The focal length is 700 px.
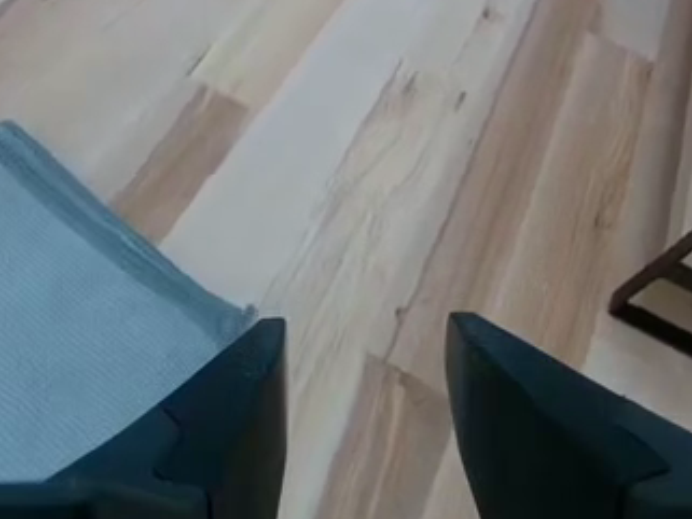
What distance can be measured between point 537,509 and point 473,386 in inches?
0.79

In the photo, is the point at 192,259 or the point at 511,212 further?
the point at 511,212

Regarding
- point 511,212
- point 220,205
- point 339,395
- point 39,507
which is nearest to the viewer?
point 39,507

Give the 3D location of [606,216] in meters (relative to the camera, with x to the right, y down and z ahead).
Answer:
(0.127, -0.022, 0.350)

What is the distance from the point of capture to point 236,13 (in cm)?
35.2

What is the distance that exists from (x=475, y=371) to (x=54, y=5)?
309mm

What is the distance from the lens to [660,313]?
0.32m

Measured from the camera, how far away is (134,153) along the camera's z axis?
0.29 m

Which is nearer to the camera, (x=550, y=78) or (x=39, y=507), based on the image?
(x=39, y=507)

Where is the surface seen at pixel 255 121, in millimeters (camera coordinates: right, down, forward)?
(-42, -64, 320)

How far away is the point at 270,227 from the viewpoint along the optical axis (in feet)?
0.96

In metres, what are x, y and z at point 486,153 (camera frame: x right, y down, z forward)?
(0.069, -0.053, 0.349)

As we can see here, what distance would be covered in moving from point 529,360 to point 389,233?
221mm

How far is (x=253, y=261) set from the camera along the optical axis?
0.927ft

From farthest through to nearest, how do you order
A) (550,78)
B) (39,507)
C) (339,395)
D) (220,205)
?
(550,78), (220,205), (339,395), (39,507)

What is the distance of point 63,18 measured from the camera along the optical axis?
319mm

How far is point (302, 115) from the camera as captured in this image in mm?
329

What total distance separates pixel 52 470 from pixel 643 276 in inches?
9.32

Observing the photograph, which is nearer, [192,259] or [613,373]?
[192,259]

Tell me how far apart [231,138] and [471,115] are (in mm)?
127

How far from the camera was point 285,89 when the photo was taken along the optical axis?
33.5cm

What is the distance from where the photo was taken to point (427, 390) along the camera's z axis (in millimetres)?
276

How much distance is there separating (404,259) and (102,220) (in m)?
0.13
